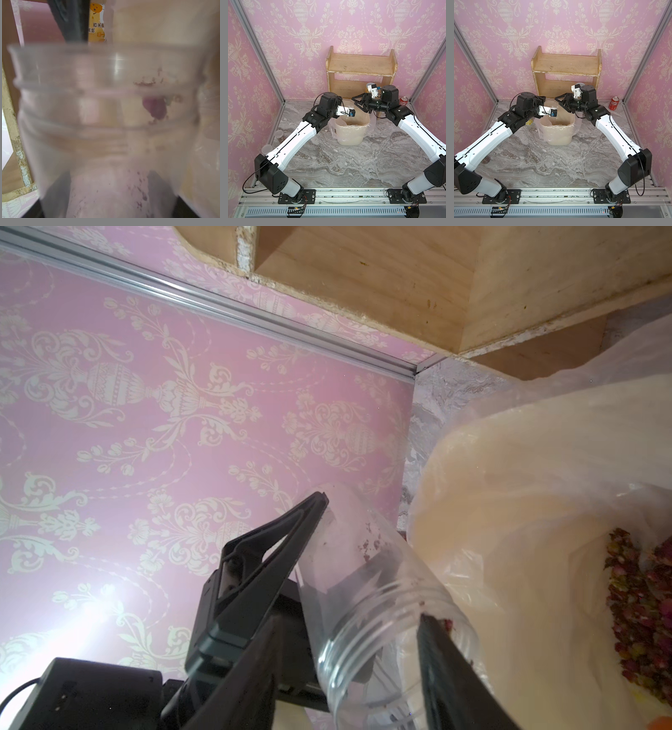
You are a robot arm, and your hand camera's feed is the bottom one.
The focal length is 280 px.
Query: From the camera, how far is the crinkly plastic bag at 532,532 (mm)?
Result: That's 239 mm.
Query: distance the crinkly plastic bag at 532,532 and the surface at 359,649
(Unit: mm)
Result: roughly 214 mm
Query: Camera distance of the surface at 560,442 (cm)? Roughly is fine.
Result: Approximately 17 cm.
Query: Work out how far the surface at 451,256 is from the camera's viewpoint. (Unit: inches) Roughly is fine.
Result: 10 in.
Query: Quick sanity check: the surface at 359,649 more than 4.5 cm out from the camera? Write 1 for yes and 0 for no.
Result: 1
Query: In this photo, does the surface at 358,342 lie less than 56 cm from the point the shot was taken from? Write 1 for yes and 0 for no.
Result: 0
